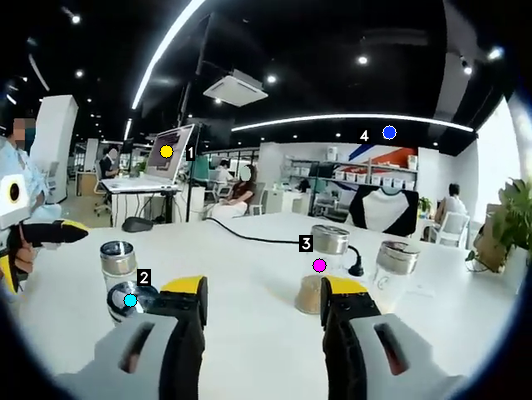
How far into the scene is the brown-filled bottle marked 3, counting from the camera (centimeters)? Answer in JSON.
{"value_cm": 20}
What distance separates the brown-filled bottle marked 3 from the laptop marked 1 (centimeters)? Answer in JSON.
{"value_cm": 70}
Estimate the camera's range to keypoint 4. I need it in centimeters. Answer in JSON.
{"value_cm": 378}
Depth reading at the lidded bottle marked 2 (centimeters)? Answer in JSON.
{"value_cm": 8}
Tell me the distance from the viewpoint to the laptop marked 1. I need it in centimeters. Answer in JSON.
{"value_cm": 63}
